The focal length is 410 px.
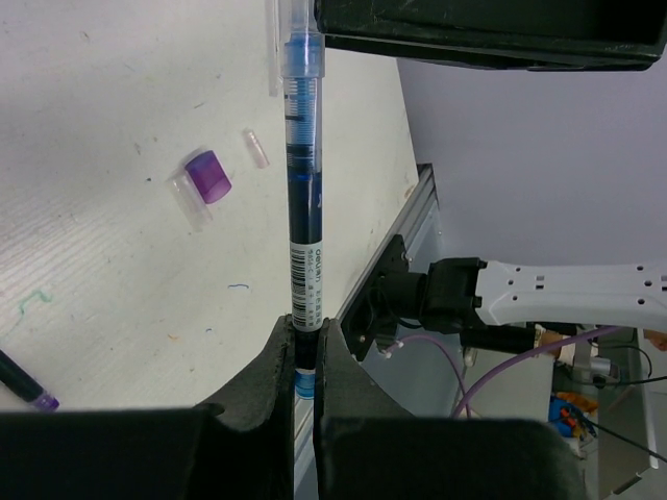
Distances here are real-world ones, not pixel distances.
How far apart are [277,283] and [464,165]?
46.4cm

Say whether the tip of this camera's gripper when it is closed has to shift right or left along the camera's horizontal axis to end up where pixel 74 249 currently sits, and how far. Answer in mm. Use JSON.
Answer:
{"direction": "left", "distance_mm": 142}

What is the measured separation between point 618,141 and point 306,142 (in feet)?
2.129

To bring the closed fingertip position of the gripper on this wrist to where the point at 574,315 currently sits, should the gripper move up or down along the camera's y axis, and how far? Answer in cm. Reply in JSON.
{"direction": "down", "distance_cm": 3.8}

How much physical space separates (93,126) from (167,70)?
69mm

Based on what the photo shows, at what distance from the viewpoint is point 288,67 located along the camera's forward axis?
0.338 ft

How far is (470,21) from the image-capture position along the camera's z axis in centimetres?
9.4

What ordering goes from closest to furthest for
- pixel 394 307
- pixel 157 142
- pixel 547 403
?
pixel 157 142
pixel 394 307
pixel 547 403

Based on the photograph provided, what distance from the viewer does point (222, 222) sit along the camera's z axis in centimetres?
32.4

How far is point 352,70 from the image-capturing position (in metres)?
0.491

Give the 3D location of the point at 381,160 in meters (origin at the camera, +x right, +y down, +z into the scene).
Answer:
(0.059, -0.131, 0.578)

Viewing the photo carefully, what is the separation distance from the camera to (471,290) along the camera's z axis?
46.6 centimetres

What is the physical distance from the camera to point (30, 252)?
21.0 centimetres

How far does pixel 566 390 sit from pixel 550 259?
7.641ft

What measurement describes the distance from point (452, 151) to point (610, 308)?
0.402 metres

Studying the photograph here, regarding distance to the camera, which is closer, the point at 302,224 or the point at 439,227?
the point at 302,224

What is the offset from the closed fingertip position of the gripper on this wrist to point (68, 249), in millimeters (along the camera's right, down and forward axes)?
(-144, -27, 77)

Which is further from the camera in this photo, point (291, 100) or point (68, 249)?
point (68, 249)

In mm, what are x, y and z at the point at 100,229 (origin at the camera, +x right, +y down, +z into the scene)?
(-143, -14, 240)

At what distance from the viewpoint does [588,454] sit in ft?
7.749

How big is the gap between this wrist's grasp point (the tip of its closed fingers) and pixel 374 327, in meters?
0.390

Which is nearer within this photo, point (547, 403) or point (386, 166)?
point (386, 166)

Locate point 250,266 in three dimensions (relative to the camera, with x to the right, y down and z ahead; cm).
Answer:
(-7.8, 1.1, 35.5)

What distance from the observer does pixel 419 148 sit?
0.728m

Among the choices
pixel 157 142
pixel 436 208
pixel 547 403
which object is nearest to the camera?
pixel 157 142

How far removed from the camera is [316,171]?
11.4 cm

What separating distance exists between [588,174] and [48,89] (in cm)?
69.2
